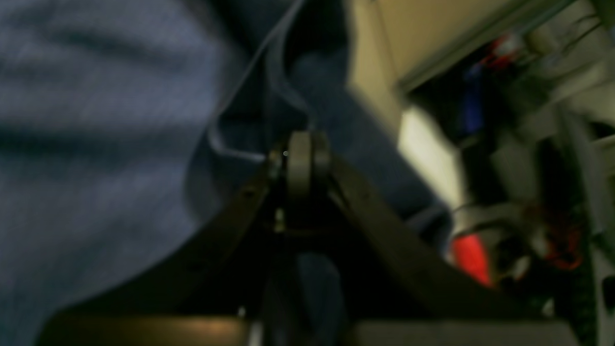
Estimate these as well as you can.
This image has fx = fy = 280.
So how far away from us is the point at (101, 184) in this picture? Tell me briefly.
Answer: That's 4.6 inches.
Distance of the point at (214, 176) relative to the point at (382, 88)? Tell me briefly.
Answer: Roughly 7.6 inches.
When you look at this photo, can you tell me which of the two, the point at (382, 88) or the point at (78, 38), is positioned farther away from the camera that took it? Tell me briefly.
Answer: I'd go with the point at (382, 88).
depth of the point at (365, 224)
Tell me briefly.
Answer: Approximately 2.7 inches.
depth of the point at (11, 30)
Tell me briefly.
Answer: Roughly 4.4 inches from the viewpoint.
what depth is the point at (214, 176) at
Tell me briefly.
Answer: I'd say 5.7 inches.
I'm wondering how far the point at (365, 224) is from the point at (101, 184). Tell me briefly.
Answer: roughly 4.3 inches
Along the viewing direction, how far away is the point at (7, 139)? Tell me briefly.
Answer: Around 4.0 inches.
